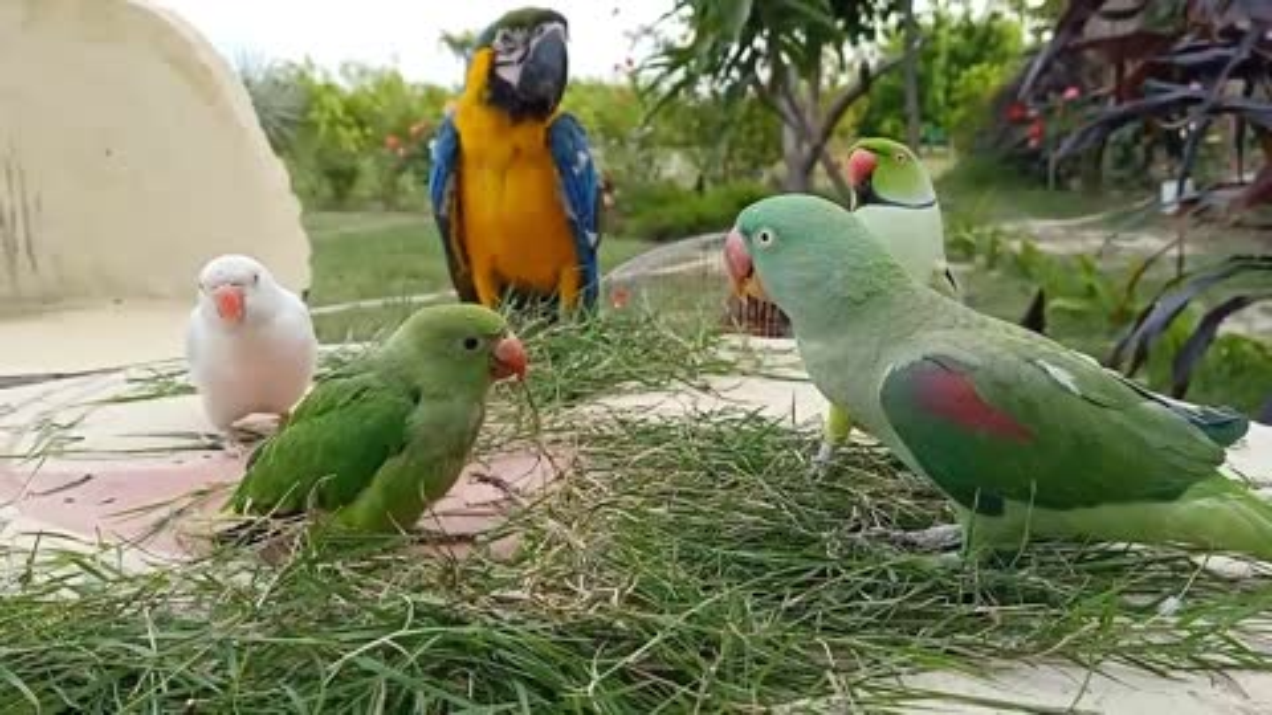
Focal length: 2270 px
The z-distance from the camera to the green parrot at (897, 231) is 1332 millimetres.
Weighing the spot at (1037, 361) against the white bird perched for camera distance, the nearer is the spot at (1037, 361).
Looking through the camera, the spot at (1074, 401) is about 1120 millimetres away.
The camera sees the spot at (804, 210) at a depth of 1174 millimetres.
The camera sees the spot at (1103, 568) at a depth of 1159 millimetres.
